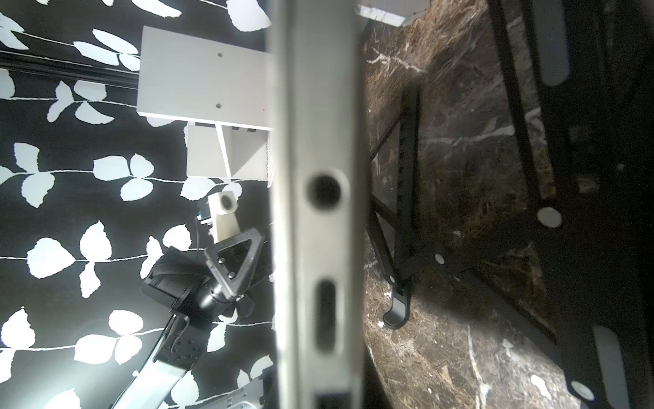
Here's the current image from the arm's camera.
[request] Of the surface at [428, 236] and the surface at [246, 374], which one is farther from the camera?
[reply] the surface at [246, 374]
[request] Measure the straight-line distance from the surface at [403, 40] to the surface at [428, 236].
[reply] 9.4 inches
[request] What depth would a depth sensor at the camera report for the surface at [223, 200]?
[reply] 13.0 inches
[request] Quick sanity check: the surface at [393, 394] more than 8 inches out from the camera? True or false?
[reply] true
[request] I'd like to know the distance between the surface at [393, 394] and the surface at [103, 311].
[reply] 30.2 inches
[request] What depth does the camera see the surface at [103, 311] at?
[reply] 24.7 inches
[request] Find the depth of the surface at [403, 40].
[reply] 11.7 inches
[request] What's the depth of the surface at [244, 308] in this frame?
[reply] 11.7 inches
